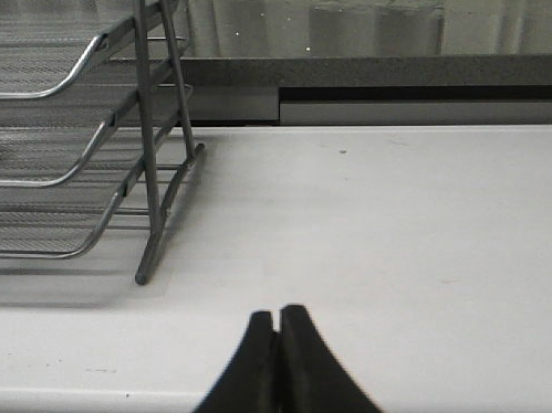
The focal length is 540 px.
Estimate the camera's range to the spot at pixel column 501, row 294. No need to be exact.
42 centimetres
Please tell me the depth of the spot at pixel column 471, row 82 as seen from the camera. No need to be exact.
70 centimetres
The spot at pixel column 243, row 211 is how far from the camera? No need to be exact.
55 centimetres
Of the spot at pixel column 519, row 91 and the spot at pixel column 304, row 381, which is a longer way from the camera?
The spot at pixel column 519, row 91
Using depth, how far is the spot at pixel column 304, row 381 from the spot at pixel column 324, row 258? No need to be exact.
39 centimetres
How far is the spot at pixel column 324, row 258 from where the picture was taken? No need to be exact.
47 centimetres
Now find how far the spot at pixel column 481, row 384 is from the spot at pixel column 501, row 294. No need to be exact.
10 centimetres
